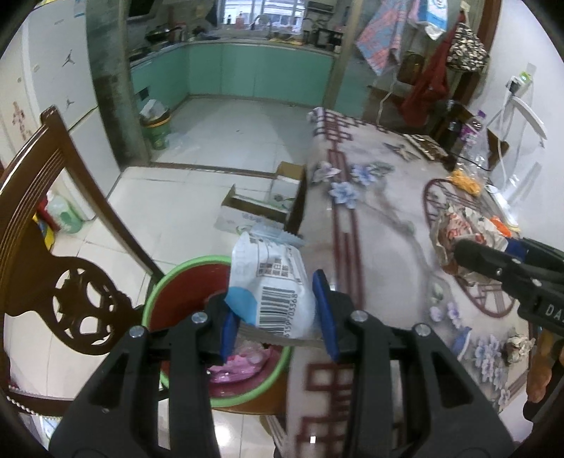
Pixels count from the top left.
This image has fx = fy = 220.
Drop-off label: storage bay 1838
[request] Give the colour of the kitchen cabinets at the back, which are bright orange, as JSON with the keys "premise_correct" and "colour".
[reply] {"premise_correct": false, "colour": "green"}
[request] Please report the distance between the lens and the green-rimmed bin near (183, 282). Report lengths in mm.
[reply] 351 millimetres
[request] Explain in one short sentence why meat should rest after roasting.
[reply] Resting lets the juices settle back into the meat so it stays moist when cut.
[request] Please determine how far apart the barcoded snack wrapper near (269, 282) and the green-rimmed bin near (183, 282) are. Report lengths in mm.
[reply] 324 millimetres
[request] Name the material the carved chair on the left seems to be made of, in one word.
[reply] Wood
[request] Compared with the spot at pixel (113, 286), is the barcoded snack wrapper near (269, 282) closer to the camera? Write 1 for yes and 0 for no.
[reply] 1
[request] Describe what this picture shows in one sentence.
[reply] Robotic grippers hold crumpled packaging beside a table with a floral cloth, with a round tub on the tiled floor and a kitchen in the background.
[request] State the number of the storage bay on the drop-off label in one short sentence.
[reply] The storage bay number is 1838.
